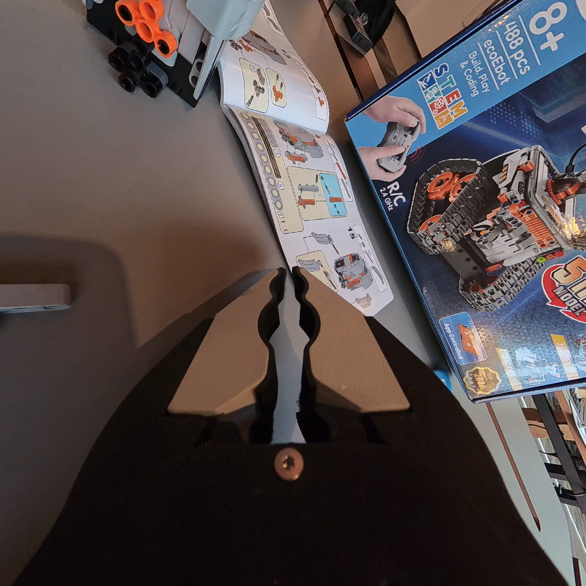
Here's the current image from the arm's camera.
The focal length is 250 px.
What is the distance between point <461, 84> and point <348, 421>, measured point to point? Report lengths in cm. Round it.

29 cm

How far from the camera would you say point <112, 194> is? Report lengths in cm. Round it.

11 cm

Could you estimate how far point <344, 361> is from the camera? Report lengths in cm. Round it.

8 cm

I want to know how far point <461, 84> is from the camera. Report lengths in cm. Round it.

21 cm

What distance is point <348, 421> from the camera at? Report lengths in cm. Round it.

6 cm

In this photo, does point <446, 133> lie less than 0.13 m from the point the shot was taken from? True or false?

False

